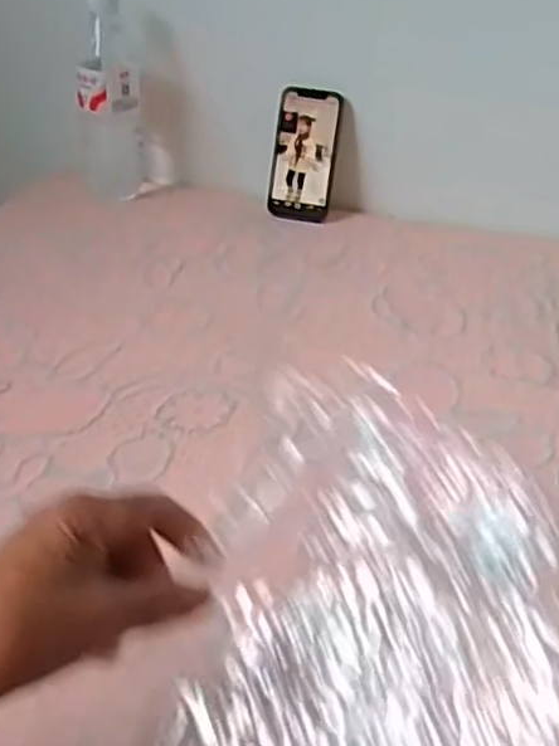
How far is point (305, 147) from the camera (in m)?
0.937
